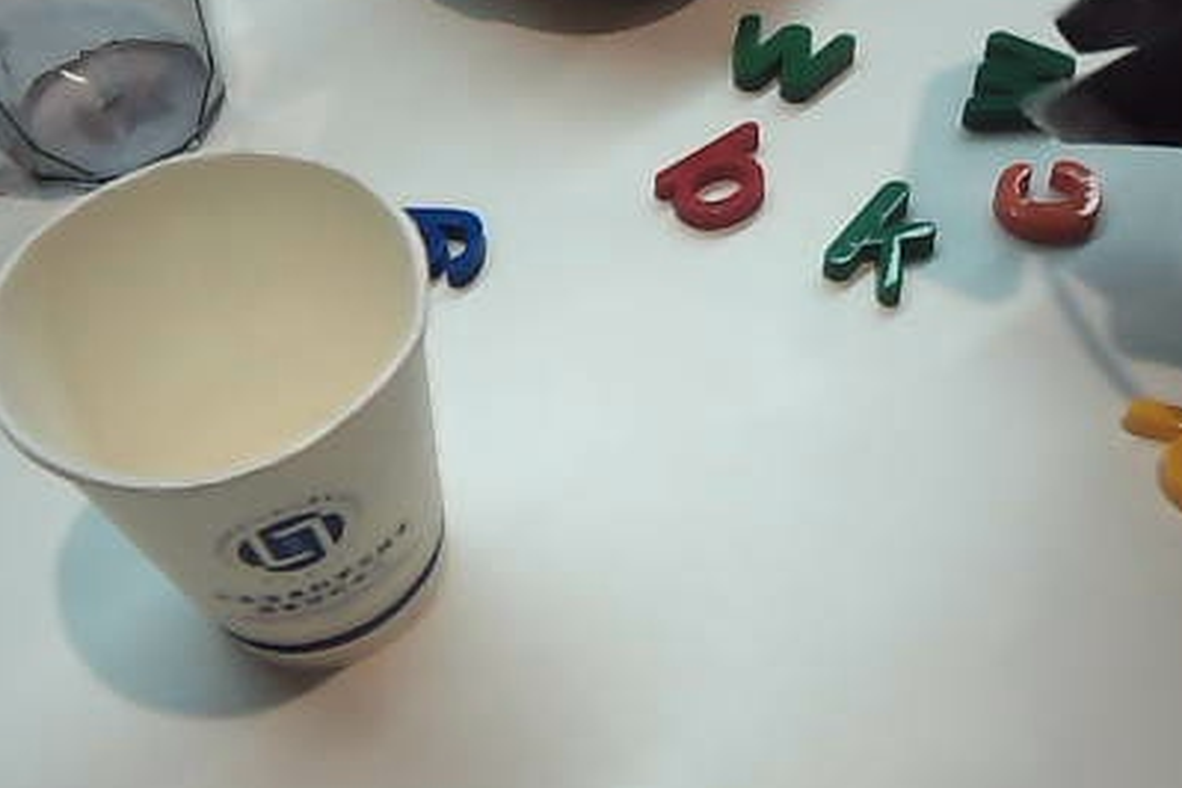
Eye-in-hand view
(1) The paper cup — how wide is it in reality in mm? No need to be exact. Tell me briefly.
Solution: Best guess: 90mm.
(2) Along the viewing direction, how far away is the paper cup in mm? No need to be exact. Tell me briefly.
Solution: That's 262mm.
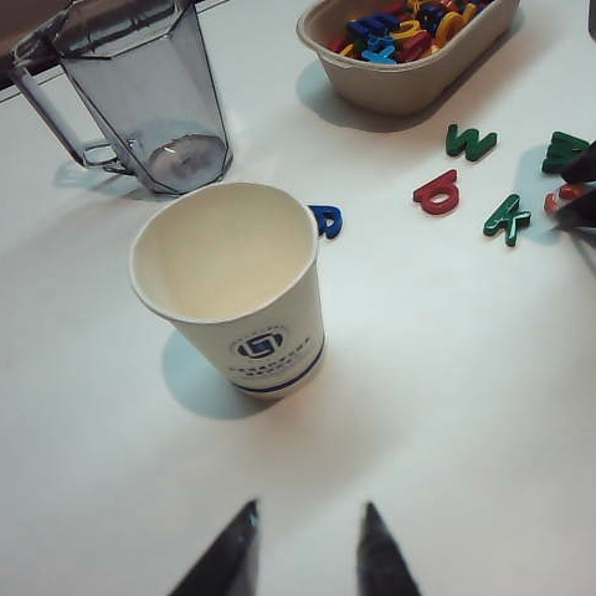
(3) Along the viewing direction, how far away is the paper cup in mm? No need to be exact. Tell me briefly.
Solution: That's 262mm.
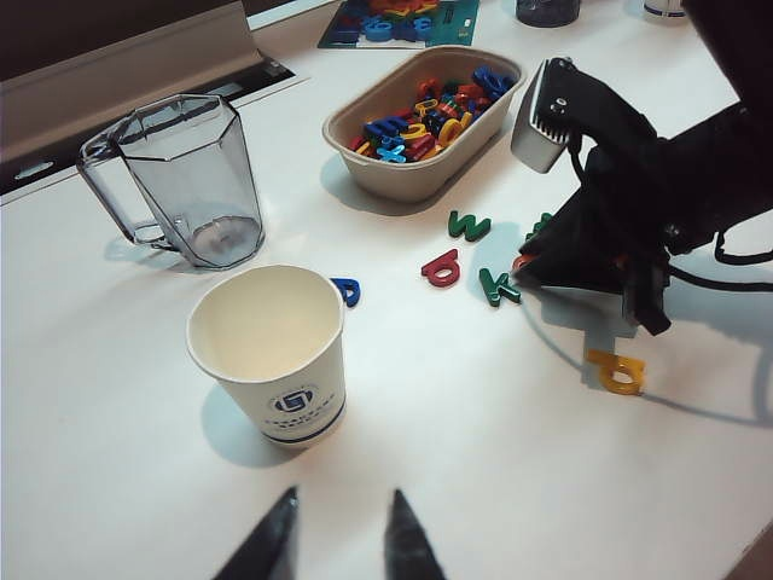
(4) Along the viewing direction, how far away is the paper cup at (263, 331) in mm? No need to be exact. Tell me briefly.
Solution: That's 304mm.
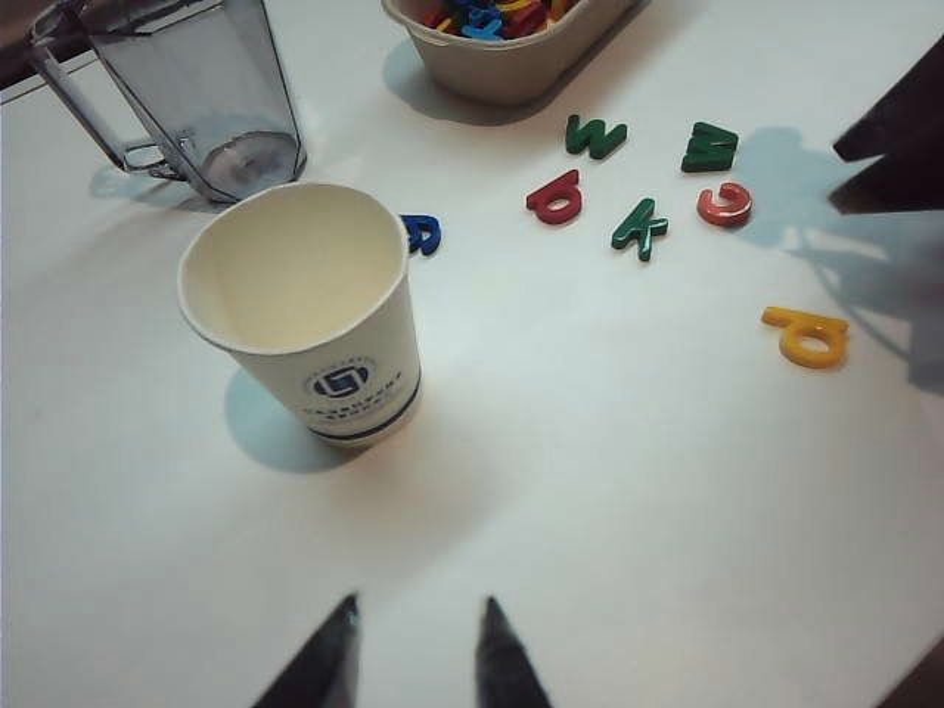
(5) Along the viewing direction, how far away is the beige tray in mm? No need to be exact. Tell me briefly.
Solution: That's 350mm.
